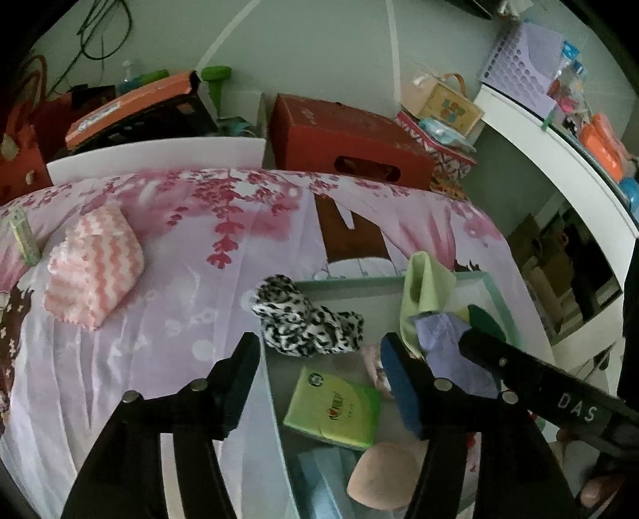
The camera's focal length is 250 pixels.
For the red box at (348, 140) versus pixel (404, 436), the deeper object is the red box at (348, 140).
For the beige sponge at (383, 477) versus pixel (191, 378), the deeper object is pixel (191, 378).
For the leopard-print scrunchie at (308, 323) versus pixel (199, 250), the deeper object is pixel (199, 250).
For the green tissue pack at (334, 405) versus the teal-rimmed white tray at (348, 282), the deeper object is the teal-rimmed white tray.
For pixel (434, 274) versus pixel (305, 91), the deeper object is pixel (305, 91).
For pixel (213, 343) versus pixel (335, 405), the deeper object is pixel (213, 343).
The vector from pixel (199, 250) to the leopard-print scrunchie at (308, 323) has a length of 6 inches.
